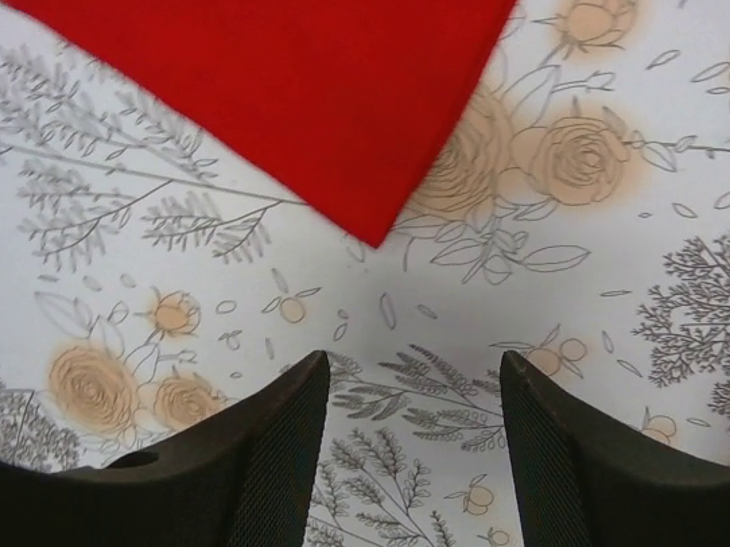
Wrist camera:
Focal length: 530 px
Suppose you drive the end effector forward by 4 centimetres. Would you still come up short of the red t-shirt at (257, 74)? Yes
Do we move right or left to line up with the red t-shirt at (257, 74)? Left
